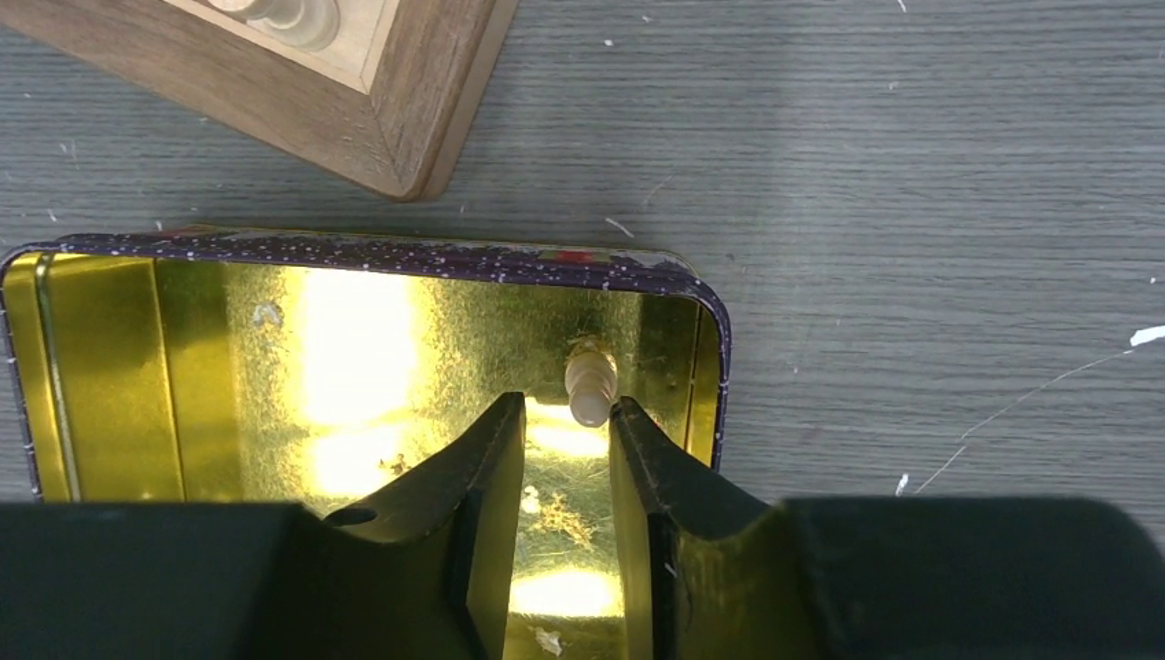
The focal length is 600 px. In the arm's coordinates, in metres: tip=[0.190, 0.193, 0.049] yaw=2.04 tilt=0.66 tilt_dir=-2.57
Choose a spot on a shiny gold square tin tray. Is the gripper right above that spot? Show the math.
Shiny gold square tin tray: pixel (253, 365)
Where the gripper would land: (567, 395)
Offset right in the image ≈ -0.104 m
Offset up in the image ≈ 0.000 m
Image right, in the arm's axes = (cos(yaw), sin(yaw)) = (cos(2.04), sin(2.04)) = (-0.452, 0.892)
Image up, in the arm's axes = (-sin(yaw), cos(yaw)) = (-0.892, -0.452)
Move = offset right · image right + offset up · image up = -0.104 · (-0.452, 0.892) + 0.000 · (-0.892, -0.452) = (0.047, -0.093) m
Goal = tip + move = (0.190, 0.193) + (0.047, -0.093) = (0.237, 0.100) m
Distance to move = √(0.047² + (-0.093)²) = 0.104 m
Lined up (within 0.02 m)? 0.104 ≥ 0.02, so no
